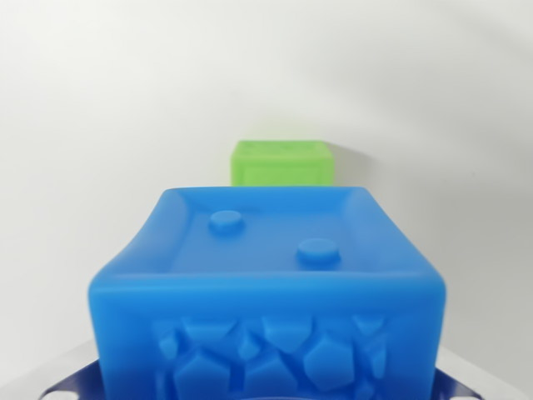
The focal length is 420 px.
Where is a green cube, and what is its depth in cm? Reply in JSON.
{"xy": [302, 162], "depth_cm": 21.8}
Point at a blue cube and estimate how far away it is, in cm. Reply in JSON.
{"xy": [246, 292], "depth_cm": 6.7}
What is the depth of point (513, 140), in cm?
26.6
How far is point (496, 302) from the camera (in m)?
0.298
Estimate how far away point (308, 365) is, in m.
0.071
